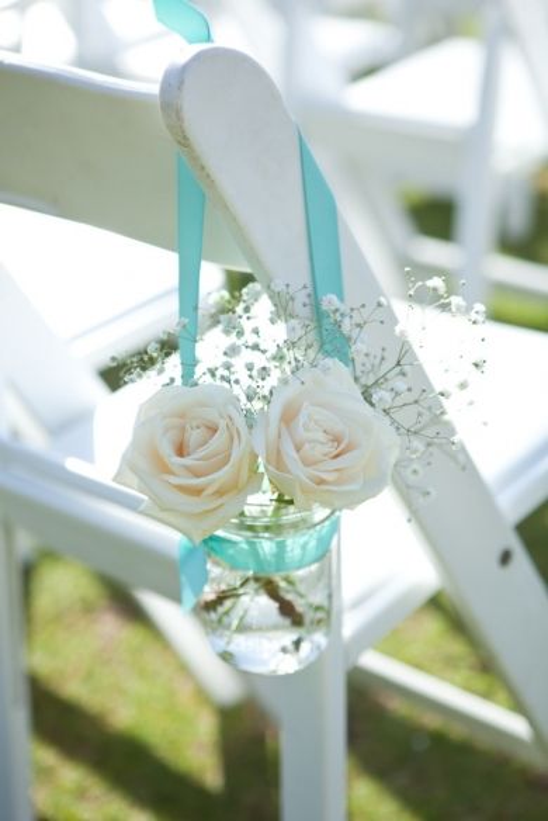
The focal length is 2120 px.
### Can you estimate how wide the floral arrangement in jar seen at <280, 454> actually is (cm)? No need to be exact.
20 cm.

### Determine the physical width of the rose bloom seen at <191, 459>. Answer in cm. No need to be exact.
8 cm.

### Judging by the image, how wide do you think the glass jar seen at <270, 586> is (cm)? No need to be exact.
7 cm.

